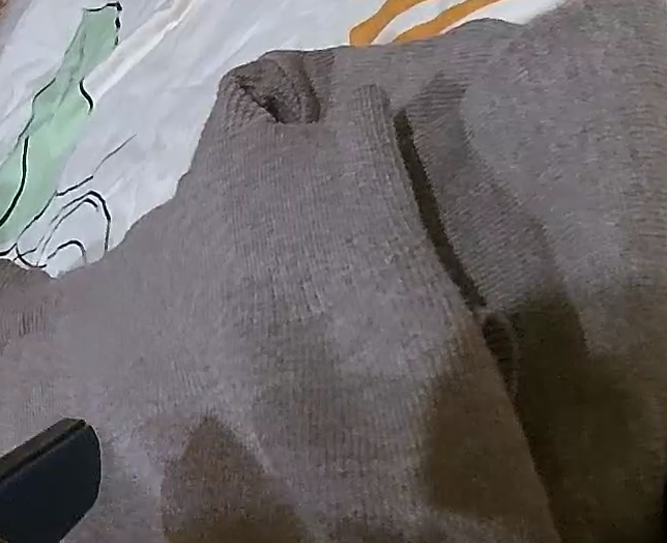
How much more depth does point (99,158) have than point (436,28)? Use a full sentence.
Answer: From the camera, point (99,158) is more distant than point (436,28) by 8.7 inches.
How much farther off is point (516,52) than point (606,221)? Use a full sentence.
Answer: Point (516,52) is farther from the camera than point (606,221) by 1.0 inches.
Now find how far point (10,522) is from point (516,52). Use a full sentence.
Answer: distance from point (516,52) to point (10,522) is roughly 4.9 inches
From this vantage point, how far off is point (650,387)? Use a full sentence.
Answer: Seen from the camera, point (650,387) lies at a depth of 4.3 inches.
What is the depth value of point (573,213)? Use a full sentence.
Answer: The distance between the lens and point (573,213) is 5.0 inches.
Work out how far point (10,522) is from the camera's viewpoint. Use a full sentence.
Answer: Along the camera's viewing axis, point (10,522) is 3.9 inches out.
